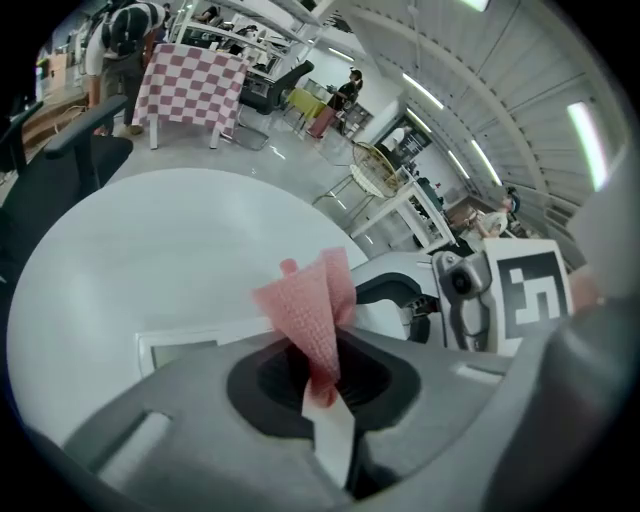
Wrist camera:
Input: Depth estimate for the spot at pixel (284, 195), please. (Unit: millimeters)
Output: 211
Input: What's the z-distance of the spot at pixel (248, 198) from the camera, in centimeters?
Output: 16.8
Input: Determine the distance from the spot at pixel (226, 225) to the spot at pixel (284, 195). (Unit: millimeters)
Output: 103
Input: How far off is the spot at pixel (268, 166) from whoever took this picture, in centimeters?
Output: 132.4
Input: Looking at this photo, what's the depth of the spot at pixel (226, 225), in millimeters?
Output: 136
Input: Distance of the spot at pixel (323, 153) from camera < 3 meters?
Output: Yes
